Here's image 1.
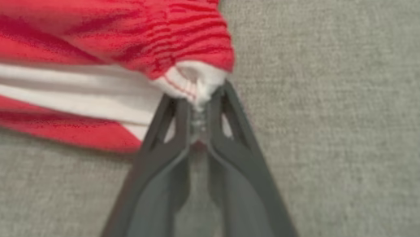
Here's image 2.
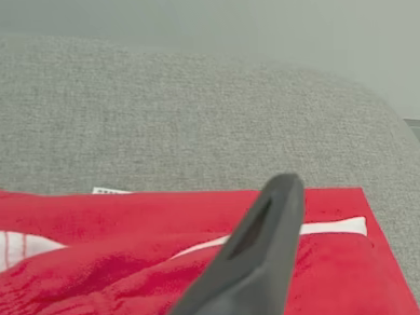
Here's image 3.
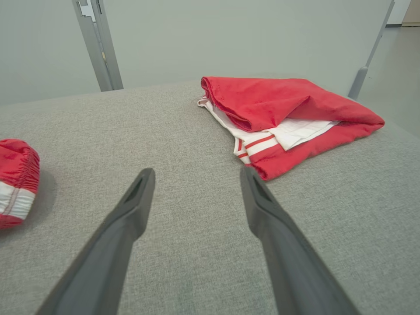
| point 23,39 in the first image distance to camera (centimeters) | 11.5 |
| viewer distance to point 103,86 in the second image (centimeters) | 35.0 |
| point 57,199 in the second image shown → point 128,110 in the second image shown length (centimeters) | 11.0 |
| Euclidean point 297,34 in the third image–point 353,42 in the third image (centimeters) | 24.9 |
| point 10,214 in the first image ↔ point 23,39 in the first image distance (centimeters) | 5.0 |
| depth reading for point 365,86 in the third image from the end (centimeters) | 12.2 |
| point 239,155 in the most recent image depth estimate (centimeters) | 23.6 |
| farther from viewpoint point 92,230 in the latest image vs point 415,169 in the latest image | point 415,169 in the latest image |
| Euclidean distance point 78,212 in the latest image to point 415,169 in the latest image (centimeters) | 36.3 |
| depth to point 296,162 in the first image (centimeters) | 11.1 |
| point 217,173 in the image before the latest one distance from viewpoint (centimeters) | 31.1 |
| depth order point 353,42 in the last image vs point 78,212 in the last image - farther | point 353,42 in the last image |
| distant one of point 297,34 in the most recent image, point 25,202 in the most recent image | point 297,34 in the most recent image |
